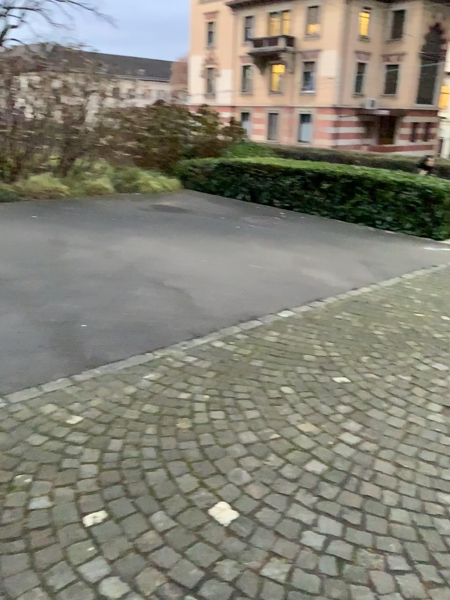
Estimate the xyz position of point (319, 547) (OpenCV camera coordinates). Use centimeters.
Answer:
(35, 93, 197)

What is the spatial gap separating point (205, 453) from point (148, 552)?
0.64 m

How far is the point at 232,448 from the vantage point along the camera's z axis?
99.7 inches

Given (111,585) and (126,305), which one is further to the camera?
(126,305)

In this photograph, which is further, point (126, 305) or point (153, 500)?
point (126, 305)

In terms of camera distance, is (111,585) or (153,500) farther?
(153,500)

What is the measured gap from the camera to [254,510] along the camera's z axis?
2143 millimetres

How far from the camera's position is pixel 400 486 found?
233 cm

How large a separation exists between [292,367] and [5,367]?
1799mm

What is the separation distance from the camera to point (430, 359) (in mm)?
3622

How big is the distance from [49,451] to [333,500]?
1.30 meters

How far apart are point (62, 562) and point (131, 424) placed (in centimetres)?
89

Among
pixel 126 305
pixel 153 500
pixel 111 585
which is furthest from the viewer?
pixel 126 305

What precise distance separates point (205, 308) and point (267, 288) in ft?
2.69

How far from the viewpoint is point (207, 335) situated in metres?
3.84

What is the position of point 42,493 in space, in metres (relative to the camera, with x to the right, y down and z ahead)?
(-0.76, 0.80, 2.17)

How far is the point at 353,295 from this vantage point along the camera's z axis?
488 centimetres

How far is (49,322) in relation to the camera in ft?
12.9

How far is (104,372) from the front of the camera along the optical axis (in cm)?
322

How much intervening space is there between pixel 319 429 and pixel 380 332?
1.55 metres

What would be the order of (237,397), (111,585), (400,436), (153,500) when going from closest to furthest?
(111,585) < (153,500) < (400,436) < (237,397)

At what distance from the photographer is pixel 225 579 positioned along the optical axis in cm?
182

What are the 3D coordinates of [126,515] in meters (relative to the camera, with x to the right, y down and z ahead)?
(-0.39, 0.85, 2.07)
